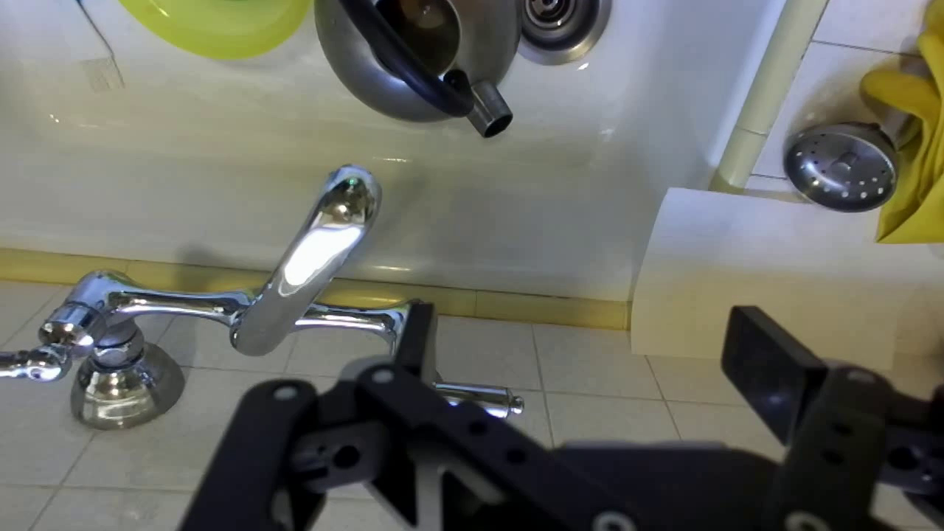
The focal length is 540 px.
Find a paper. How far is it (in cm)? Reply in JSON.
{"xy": [775, 255], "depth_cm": 50.1}
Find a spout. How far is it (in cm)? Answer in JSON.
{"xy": [335, 227], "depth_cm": 25.8}
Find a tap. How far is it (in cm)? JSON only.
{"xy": [129, 380], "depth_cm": 38.1}
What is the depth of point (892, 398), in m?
0.109
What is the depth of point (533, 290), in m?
0.548
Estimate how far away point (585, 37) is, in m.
0.567
